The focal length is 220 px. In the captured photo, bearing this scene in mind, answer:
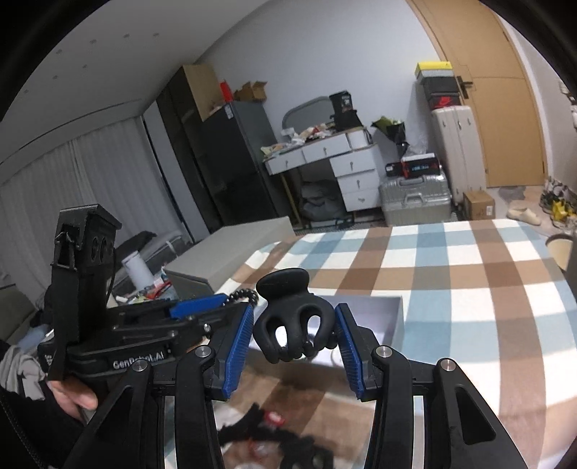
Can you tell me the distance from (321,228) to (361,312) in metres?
1.73

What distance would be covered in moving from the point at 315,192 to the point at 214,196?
1.28 metres

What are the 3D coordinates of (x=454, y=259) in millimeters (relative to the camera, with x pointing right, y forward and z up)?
(275, 311, -15)

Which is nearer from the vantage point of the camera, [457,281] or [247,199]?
[457,281]

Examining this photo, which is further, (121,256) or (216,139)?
(216,139)

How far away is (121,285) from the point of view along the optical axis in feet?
3.96

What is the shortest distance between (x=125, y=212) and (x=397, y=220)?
3.40 m

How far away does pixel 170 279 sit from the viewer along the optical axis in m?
0.77

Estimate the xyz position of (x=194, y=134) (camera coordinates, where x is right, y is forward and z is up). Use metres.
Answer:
(-1.188, 2.177, 1.374)

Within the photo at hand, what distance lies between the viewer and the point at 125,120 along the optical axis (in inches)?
88.09

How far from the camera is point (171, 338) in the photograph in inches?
4.14

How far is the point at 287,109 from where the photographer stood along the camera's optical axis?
1961mm

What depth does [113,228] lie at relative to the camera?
0.479ft

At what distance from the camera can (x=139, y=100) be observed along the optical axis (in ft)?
6.47

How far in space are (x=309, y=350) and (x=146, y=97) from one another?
140.87 inches

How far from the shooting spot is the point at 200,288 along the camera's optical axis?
0.56 m

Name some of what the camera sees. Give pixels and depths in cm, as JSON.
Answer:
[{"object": "box", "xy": [382, 317], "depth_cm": 23.8}]
